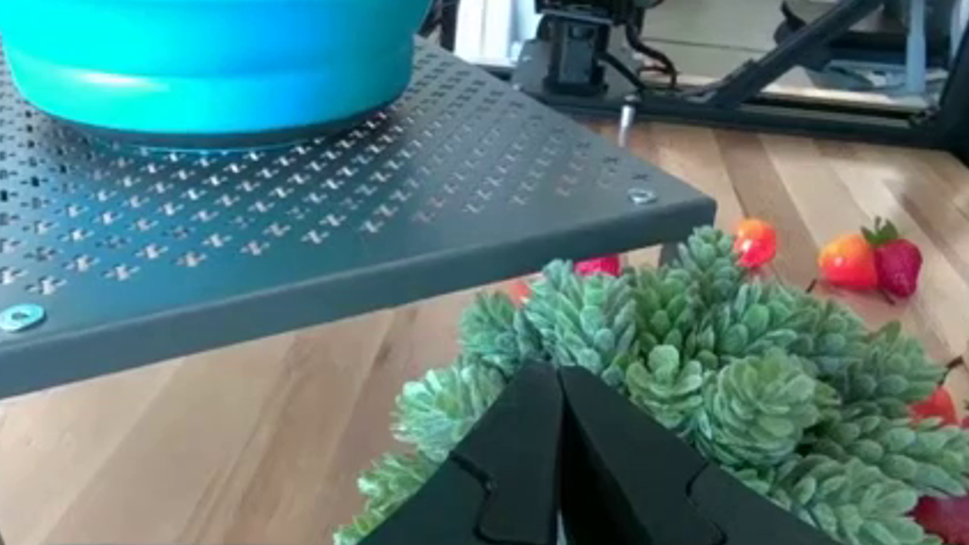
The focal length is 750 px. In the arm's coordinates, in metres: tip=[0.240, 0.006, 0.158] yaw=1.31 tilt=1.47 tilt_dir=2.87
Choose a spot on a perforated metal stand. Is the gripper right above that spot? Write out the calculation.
Perforated metal stand: pixel (277, 208)
Where the gripper would land: below the image
Offset right in the image ~ -0.073 m
Offset up in the image ~ 0.125 m
Image right, in the arm's axes = (cos(yaw), sin(yaw)) = (cos(1.31), sin(1.31)) = (0.258, 0.966)
Image up, in the arm's axes = (-sin(yaw), cos(yaw)) = (-0.966, 0.258)
Move = offset right * image right + offset up * image up = -0.073 * (0.258, 0.966) + 0.125 * (-0.966, 0.258) = (-0.140, -0.038) m
Target = tip + move = (0.240, 0.006) + (-0.140, -0.038) = (0.100, -0.032) m
Length of the move = sqrt((-0.140)**2 + (-0.038)**2) = 0.145 m
Lined up (within 0.02 m)? 0.145 >= 0.02, so no
